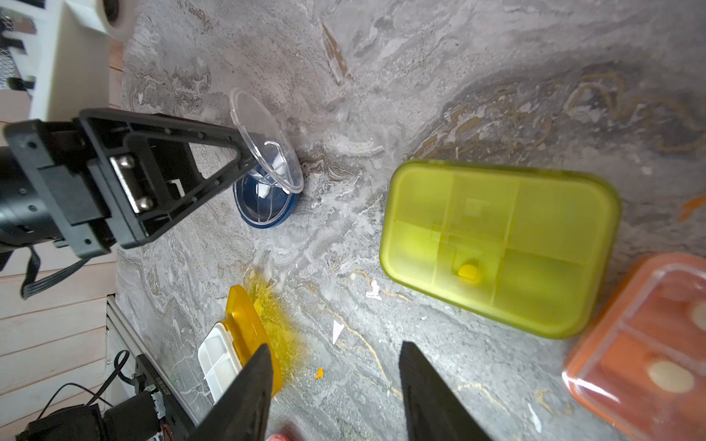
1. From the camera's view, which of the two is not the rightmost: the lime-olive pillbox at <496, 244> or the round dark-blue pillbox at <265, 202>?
the round dark-blue pillbox
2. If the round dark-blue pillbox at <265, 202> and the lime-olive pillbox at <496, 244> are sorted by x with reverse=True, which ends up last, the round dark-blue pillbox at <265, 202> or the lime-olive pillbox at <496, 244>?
the round dark-blue pillbox
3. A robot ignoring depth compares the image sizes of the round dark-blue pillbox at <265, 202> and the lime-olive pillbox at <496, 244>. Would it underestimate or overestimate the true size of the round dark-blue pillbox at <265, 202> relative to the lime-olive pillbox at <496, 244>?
underestimate
